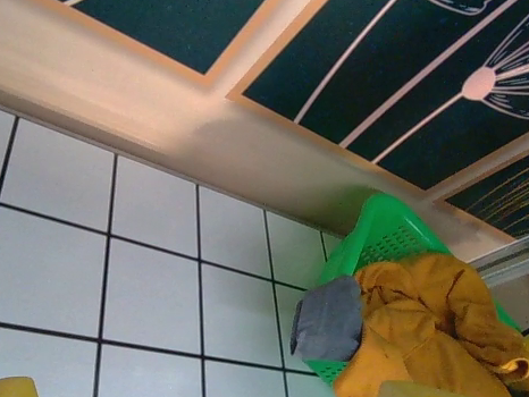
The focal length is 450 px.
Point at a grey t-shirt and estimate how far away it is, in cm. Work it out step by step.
Pixel: (327, 319)
Edge pixels: (326, 283), (326, 362)
Size in pixels = 362 - 283 = 79 px
Physical size: about 6.9 cm
Distance = focal length * physical size / size in pixels = 450 * 6.9 / 79 = 39.3 cm
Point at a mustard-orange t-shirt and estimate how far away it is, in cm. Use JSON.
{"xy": [418, 326], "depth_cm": 49.0}
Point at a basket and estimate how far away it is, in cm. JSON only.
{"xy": [385, 228], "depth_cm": 56.8}
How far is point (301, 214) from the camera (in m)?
0.615
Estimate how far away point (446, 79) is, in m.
0.432
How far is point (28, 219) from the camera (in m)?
0.375
